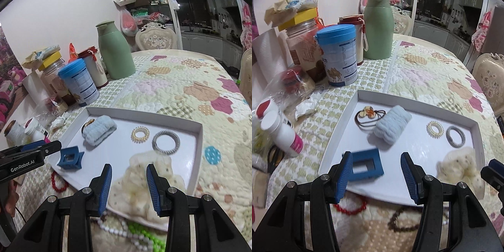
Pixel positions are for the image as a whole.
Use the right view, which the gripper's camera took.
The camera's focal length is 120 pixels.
Q: Determine the distance from the light blue scrunchie at pixel (392, 126) to the cream fluffy scrunchie at pixel (459, 168). Roughly is fine. Spell it out.
A: One hundred fifty-seven millimetres.
Q: Determine the distance from the white tray at pixel (416, 158) to point (443, 44). Roughly is fine. Spell it out.
A: Three thousand six hundred twenty-nine millimetres.
Q: Determine the distance from the charm at pixel (367, 112) to the blue-lidded can at pixel (339, 54). Roughly is fine. Spell it out.
A: One hundred sixty-four millimetres.
Q: Determine the distance from the green flask at pixel (377, 29) to point (365, 214). Roughly is fine. Spell it out.
A: Five hundred twenty-four millimetres.
Q: Determine the distance from point (340, 159) to point (343, 55). Roughly is fine. Spell it out.
A: Two hundred forty-five millimetres.
Q: Determine the distance from point (351, 201) to point (305, 46). Roughly is fine. Spell it out.
A: Three hundred ninety-six millimetres.
Q: Point (443, 44) further away than the cream fluffy scrunchie at pixel (459, 168)?
A: Yes.
